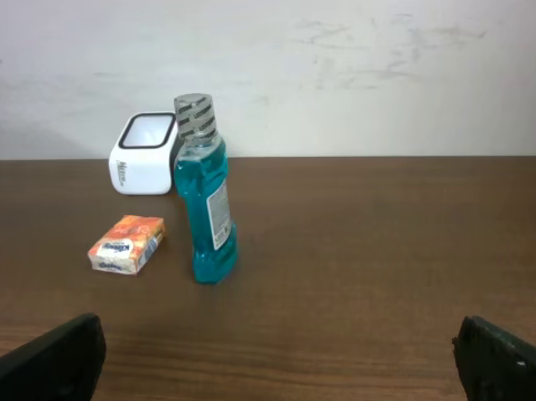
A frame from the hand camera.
Query: Would you say the small box at pixel [120, 252] is left or right of the gripper?
Result: left
Query: Would you say the blue bottle is left or right of the gripper?
Result: left
Query: What's the remaining forward stroke to the small box at pixel [120, 252]?
Result: about 24.6cm
